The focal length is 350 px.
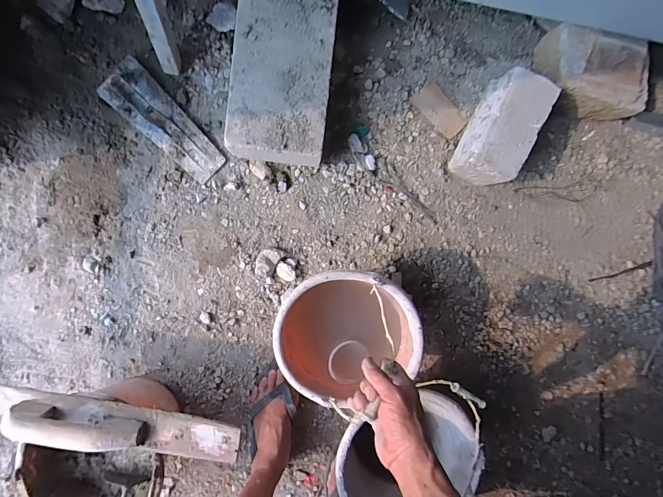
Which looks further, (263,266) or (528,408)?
(528,408)

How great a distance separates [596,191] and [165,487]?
1277 millimetres

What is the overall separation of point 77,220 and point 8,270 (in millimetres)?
198

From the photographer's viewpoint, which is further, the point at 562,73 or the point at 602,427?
the point at 602,427

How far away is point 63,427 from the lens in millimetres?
589

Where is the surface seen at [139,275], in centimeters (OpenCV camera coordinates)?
(-44.6, 6.3, 81.2)

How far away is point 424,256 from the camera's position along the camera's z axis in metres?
0.864

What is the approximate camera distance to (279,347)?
659 mm

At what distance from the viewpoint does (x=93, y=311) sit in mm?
811

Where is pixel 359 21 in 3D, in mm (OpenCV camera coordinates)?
(64, -515, 808)

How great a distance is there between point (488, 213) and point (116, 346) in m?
0.945

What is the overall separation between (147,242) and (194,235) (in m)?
0.106

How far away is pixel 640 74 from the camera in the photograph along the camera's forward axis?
75.1 cm

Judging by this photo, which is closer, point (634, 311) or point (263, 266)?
point (263, 266)

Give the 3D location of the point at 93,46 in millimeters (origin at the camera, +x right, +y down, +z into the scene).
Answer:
(-514, -437, 764)

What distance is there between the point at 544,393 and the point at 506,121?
2.247 ft

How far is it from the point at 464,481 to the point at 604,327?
54.0 cm

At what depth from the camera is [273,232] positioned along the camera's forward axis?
32.90 inches

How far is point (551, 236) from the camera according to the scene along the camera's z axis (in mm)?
884

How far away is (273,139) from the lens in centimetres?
70.8

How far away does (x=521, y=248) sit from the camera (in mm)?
881
